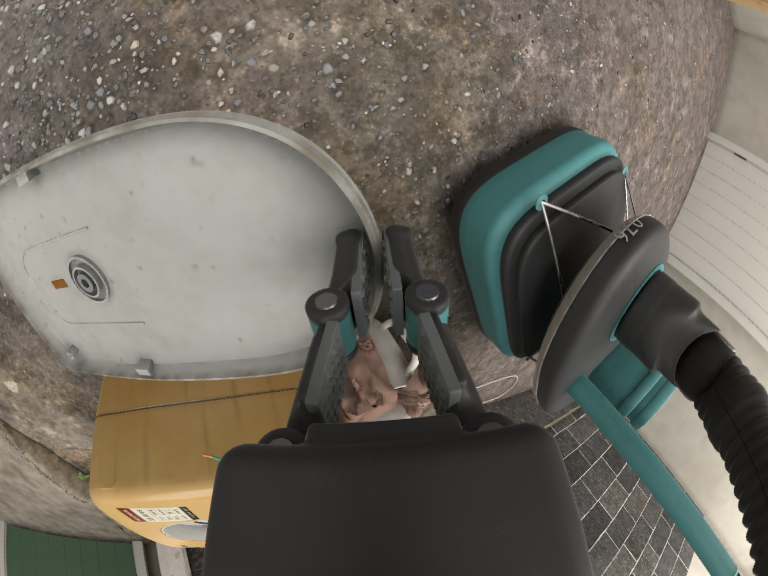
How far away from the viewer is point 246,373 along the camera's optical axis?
19.2 centimetres

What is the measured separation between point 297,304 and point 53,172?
174 mm

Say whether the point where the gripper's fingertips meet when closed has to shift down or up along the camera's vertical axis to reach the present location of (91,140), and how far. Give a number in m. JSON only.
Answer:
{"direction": "up", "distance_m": 0.055}

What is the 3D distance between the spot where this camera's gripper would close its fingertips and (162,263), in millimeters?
122

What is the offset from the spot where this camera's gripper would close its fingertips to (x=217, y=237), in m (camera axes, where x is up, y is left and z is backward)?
(0.016, 0.079, -0.004)

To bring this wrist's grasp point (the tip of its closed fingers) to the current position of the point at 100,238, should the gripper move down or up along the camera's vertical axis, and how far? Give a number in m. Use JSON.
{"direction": "up", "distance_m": 0.021}

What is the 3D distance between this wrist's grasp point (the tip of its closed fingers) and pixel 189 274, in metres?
0.107

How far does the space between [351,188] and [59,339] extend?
0.333 m

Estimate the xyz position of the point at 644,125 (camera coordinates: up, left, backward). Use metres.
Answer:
(0.533, -0.855, -0.692)

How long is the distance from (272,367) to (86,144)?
16.7 centimetres

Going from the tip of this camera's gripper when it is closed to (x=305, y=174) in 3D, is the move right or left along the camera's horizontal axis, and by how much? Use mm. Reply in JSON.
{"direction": "left", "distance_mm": 29}

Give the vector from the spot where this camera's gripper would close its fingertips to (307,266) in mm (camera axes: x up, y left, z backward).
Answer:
(2, 35, -17)

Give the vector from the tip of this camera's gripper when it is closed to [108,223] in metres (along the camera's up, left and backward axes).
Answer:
(0.027, 0.151, 0.009)

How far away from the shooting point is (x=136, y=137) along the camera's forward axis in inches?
3.93

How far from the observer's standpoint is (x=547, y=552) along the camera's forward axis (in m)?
0.033

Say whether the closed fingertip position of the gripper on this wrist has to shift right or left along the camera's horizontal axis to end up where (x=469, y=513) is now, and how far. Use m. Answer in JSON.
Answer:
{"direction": "right", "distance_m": 0.017}

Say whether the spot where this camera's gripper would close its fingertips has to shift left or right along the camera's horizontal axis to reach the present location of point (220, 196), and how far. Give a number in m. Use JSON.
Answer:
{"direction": "left", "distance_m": 0.070}

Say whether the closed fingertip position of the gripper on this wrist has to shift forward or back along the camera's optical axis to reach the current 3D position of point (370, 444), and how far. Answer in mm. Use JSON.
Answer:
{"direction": "back", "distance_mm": 80}

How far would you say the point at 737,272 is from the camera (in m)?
0.956

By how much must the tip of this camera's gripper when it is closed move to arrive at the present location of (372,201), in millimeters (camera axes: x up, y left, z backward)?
(132, 15, -367)
